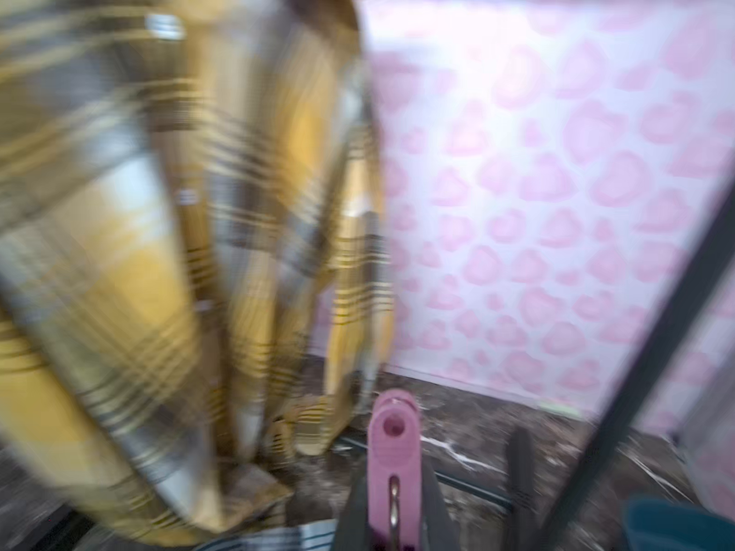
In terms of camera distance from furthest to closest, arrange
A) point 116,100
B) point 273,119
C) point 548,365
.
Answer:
point 548,365
point 273,119
point 116,100

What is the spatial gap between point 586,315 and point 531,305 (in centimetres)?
8.9

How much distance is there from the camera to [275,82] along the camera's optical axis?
273 millimetres

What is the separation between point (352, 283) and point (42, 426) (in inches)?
10.44

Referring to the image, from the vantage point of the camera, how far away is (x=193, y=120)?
0.790 ft

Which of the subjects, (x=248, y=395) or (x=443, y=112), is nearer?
(x=248, y=395)

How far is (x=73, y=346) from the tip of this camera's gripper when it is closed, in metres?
0.229

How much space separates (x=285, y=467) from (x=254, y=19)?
0.529 metres

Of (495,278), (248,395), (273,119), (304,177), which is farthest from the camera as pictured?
(495,278)

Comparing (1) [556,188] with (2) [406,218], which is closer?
(1) [556,188]

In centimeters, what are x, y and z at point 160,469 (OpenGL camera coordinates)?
(-16.8, -14.7, -26.4)

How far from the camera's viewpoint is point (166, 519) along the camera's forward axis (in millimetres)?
289

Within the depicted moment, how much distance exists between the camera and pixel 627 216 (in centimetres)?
42.1

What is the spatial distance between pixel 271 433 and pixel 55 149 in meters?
0.443

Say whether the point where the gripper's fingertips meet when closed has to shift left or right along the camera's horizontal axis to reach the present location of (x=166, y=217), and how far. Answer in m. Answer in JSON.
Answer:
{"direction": "left", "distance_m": 0.153}

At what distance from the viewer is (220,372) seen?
36.8cm

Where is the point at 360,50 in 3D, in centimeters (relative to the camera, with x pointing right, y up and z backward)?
(-0.5, 21.1, -31.2)

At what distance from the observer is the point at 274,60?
266 mm

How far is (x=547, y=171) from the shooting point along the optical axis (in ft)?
1.427

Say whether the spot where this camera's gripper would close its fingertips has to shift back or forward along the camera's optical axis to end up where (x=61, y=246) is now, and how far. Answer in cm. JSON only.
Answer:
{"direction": "forward", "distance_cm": 10.7}

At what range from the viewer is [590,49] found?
36.5 centimetres

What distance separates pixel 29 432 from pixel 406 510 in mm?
275

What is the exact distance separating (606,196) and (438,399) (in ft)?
1.396

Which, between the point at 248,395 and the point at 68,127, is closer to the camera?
the point at 68,127

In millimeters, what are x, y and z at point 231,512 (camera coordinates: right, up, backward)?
(-142, -234, -337)

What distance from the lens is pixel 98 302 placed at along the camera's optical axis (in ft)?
0.726

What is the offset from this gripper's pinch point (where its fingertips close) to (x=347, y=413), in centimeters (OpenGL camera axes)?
(-3.6, -14.5, -37.7)
